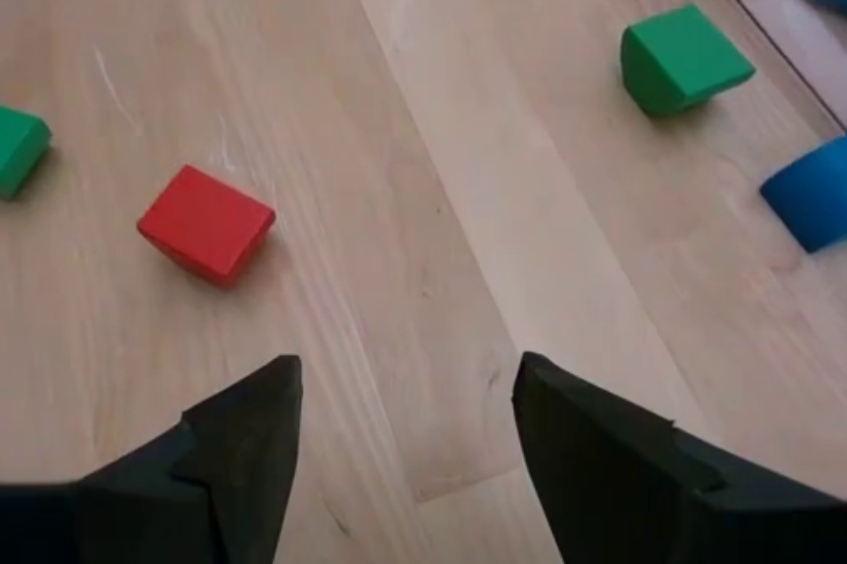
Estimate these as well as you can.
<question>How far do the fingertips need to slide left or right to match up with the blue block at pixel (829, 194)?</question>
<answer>Right 14.4 cm</answer>
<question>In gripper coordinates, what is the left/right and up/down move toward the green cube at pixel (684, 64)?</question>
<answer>Right 10.6 cm / up 6.0 cm</answer>
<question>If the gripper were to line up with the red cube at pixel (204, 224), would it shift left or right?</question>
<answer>Left</answer>
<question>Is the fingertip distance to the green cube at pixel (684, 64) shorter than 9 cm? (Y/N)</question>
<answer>N</answer>
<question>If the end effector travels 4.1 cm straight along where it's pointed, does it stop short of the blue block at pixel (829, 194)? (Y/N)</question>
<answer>Y</answer>
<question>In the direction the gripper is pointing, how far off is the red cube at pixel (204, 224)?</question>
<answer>8.3 cm</answer>
